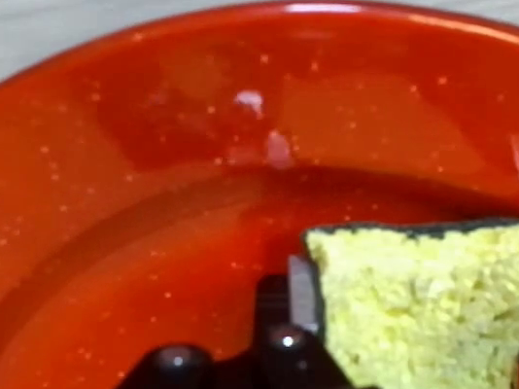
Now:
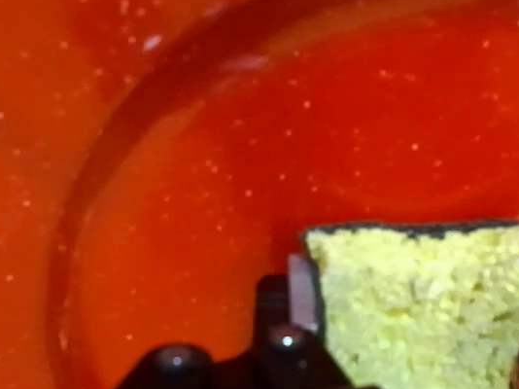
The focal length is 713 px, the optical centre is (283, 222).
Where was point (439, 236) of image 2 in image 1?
moved
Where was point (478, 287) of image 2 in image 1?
moved
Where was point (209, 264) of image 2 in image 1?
out of view
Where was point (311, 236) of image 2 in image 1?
moved
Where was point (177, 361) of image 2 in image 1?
on the gripper
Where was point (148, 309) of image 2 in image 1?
out of view
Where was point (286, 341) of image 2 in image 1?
on the gripper
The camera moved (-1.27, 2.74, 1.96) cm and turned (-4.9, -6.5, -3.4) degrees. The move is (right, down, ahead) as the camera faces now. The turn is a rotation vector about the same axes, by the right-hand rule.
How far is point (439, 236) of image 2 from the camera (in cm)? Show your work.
In image 1: it moved, so can't triangulate
Estimated depth ≈ 15.1 cm
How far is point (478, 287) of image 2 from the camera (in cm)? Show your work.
In image 1: it moved, so can't triangulate
Estimated depth ≈ 15.1 cm
